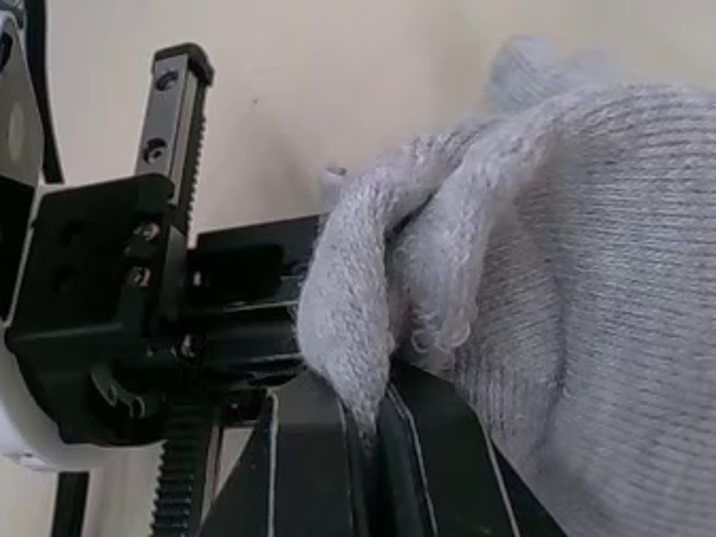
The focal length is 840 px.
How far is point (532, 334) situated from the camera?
0.10 metres

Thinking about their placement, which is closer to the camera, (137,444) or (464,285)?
(464,285)

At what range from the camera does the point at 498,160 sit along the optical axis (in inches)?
3.67

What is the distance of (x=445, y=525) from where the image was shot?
0.07 metres

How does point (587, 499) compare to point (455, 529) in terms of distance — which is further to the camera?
point (587, 499)

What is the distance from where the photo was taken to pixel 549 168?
0.317 feet

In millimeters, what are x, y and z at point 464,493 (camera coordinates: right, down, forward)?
(9, 18, 68)

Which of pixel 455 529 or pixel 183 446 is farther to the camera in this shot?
pixel 183 446

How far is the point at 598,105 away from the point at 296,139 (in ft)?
0.64

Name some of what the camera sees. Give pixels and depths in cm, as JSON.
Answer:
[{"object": "socks", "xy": [646, 370], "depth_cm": 9.6}]

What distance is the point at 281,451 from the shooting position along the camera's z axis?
72 mm

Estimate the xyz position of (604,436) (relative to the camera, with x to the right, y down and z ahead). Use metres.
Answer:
(0.029, 0.020, 0.099)

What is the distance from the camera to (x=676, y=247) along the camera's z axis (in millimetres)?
94

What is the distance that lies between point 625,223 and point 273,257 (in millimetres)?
84

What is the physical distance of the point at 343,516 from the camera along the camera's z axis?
0.211 ft

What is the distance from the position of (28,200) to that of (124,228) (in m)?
0.02

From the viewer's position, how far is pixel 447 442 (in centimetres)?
7.3

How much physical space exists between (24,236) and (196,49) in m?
0.07
